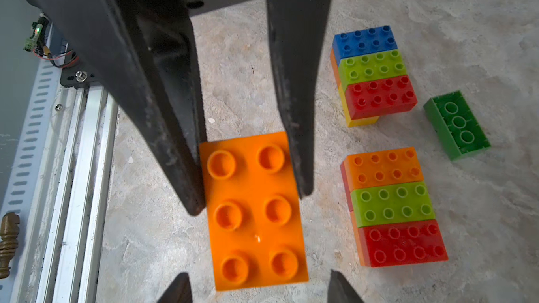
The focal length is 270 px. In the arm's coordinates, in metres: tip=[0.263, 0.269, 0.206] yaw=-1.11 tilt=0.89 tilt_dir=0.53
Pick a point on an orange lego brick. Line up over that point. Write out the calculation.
Orange lego brick: pixel (248, 176)
Going straight down, the gripper lands at: (255, 284)
Offset right in the image: about -0.002 m
Offset up in the image: about 0.032 m
Image right, in the arm's axes = (cos(yaw), sin(yaw)) = (cos(-1.11), sin(-1.11)) = (0.445, -0.896)
Image up, in the arm's axes = (-sin(yaw), cos(yaw)) = (0.896, 0.445)
Move = offset right * image right + offset up * image up = -0.002 * (0.445, -0.896) + 0.032 * (0.896, 0.445) = (0.028, 0.016) m
New position = tip + move = (0.263, 0.269) + (0.028, 0.016) = (0.291, 0.285) m
Length of the move = sqrt(0.028^2 + 0.016^2) = 0.032 m
Lined up before the move (within 0.02 m)? 0.032 >= 0.02, so no
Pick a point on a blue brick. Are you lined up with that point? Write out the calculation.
Blue brick: pixel (361, 42)
Going straight down, the gripper lands at: (255, 284)
Offset right in the image: about 0.110 m
Offset up in the image: about 0.221 m
Image right, in the arm's axes = (cos(yaw), sin(yaw)) = (cos(-1.11), sin(-1.11)) = (0.445, -0.896)
Image up, in the arm's axes = (-sin(yaw), cos(yaw)) = (0.896, 0.445)
Move = offset right * image right + offset up * image up = 0.110 * (0.445, -0.896) + 0.221 * (0.896, 0.445) = (0.247, 0.000) m
New position = tip + move = (0.263, 0.269) + (0.247, 0.000) = (0.510, 0.269) m
Length of the move = sqrt(0.247^2 + 0.000^2) = 0.247 m
Lined up (within 0.02 m)? 0.247 >= 0.02, so no
